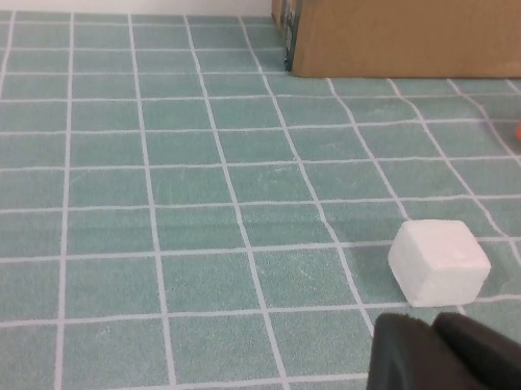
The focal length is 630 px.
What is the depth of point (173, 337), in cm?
28.6
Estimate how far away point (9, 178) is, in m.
0.37
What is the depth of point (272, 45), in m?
0.51
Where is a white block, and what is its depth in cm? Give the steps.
Location: (439, 262)
Opposite edges: (439, 219), (439, 306)
Apparent size = 306 - 219 = 87 px
Real size: about 4.3 cm
Depth = focal length * real size / apparent size = 630 * 4.3 / 87 = 31.1 cm
